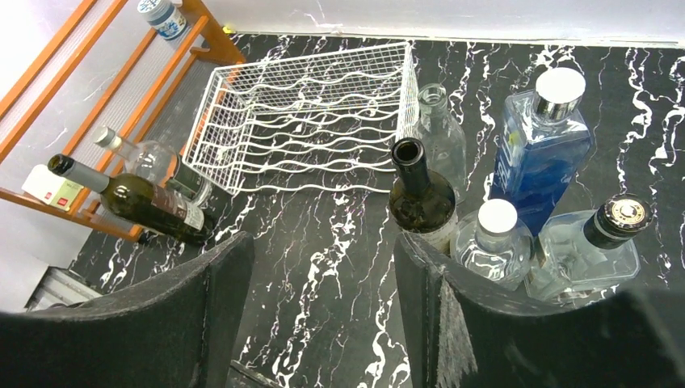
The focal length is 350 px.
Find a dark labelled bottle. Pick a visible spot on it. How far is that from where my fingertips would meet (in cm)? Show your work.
Where the fingertips would meet: at (324, 239), depth ≈ 14.9 cm
Dark labelled bottle: at (422, 194), depth ≈ 35.4 cm
Ahead = object depth - fingertip depth = 35.4 - 14.9 = 20.5 cm
Right of the fingertips ≈ 8.8 cm
Down from the fingertips ≈ -2.1 cm
Straight-line distance = sqrt(ahead^2 + right^2 + down^2) = sqrt(20.5^2 + 8.8^2 + (-2.1)^2) = 22.4 cm
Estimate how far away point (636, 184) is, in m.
0.498
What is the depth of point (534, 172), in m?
0.325
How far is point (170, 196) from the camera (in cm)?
60.1
